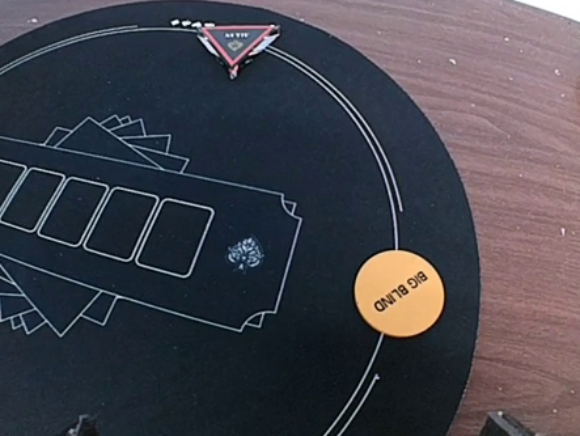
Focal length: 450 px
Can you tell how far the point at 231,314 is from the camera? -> 22.2 cm
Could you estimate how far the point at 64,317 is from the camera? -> 21.6 cm
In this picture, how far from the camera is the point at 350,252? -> 24.3 cm
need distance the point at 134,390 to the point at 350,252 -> 13.5 cm
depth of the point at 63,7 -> 38.9 cm
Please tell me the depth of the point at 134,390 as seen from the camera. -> 19.8 cm
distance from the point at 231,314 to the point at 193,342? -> 2.4 cm
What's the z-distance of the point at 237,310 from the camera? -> 22.3 cm
